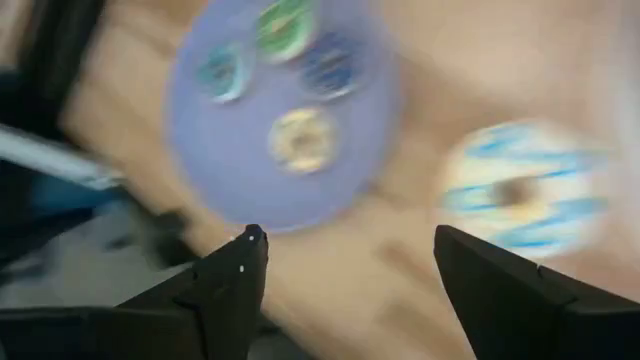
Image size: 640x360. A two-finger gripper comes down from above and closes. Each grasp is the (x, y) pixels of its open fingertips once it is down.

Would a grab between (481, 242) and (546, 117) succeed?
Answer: Yes

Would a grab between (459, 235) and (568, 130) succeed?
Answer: Yes

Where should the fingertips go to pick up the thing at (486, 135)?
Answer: [[505, 257], [521, 113]]

